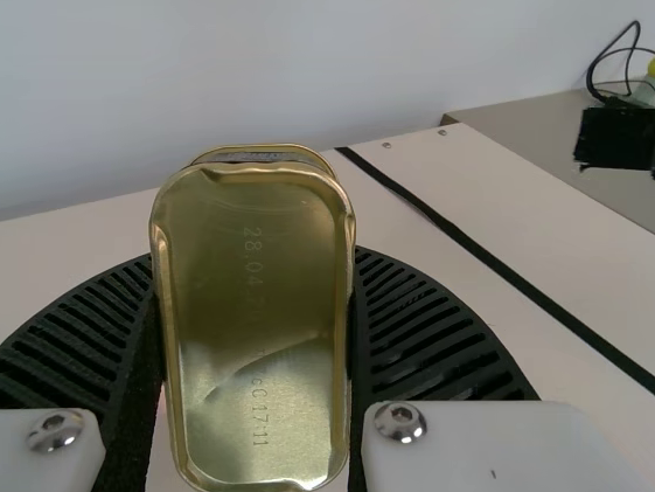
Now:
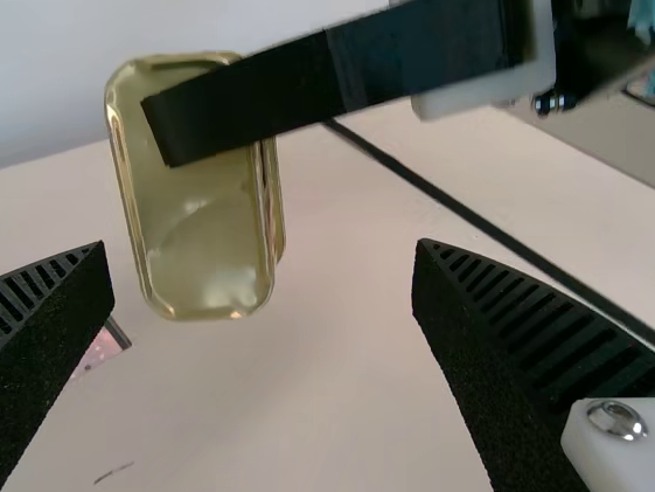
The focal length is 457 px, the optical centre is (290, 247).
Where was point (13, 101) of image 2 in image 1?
[91, 142]
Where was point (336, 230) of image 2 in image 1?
hidden
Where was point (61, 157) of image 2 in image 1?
[128, 198]
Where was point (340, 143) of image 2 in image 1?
[398, 203]
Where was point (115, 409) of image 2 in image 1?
[165, 469]
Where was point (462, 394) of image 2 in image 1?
on the gripper
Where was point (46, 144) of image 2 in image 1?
[114, 183]
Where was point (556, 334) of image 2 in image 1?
on the gripper
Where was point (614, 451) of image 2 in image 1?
on the gripper
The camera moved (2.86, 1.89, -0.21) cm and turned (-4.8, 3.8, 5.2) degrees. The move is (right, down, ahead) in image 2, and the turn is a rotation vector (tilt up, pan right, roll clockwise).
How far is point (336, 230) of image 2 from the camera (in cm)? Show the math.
In image 1: hidden, so can't triangulate
Depth ≈ 46.8 cm
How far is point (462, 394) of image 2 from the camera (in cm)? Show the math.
In image 1: it moves with the camera, so can't triangulate
Depth ≈ 9.9 cm
